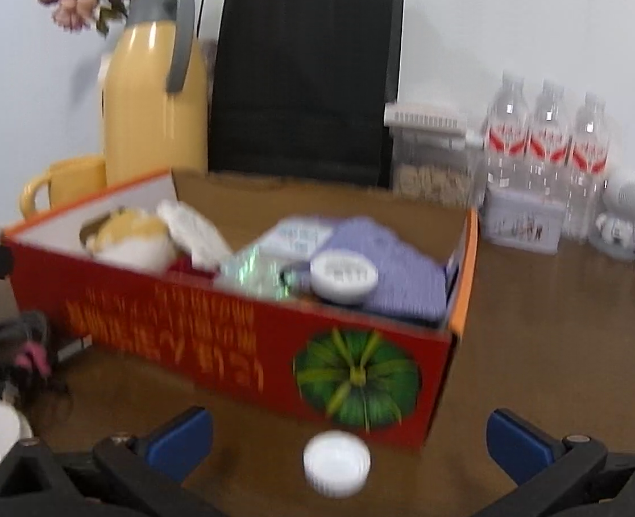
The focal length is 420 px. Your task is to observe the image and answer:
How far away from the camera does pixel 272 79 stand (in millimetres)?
550

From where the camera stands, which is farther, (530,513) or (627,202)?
(627,202)

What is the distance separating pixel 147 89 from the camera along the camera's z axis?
17.54 inches

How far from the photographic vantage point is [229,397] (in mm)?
219

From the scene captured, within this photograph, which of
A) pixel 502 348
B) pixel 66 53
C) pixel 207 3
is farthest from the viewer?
pixel 66 53

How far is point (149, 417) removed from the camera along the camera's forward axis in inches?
7.96

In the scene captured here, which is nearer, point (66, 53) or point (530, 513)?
point (530, 513)

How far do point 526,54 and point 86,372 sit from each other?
0.655m

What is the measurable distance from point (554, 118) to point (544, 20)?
15.8cm

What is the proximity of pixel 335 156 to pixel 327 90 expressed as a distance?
9.0 centimetres

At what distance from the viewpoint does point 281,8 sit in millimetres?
514

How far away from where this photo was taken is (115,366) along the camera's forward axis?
23.9cm

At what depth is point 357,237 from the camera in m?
0.326

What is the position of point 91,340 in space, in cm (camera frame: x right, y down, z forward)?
(-15.2, 5.0, 25.1)

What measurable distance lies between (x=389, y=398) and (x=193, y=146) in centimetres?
43.0

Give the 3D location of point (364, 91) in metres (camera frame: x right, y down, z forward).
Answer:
(0.056, -0.214, 0.510)

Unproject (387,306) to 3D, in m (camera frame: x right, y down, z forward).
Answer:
(0.040, 0.027, 0.241)

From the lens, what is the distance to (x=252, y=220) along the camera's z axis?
43.9cm

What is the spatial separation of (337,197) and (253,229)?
101 mm

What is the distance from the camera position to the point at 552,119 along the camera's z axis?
0.520 metres

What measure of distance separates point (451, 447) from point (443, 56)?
0.563 meters

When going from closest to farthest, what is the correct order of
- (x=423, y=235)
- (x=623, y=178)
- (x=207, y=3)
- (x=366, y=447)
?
(x=366, y=447)
(x=423, y=235)
(x=623, y=178)
(x=207, y=3)

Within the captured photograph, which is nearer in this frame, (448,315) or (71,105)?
(448,315)
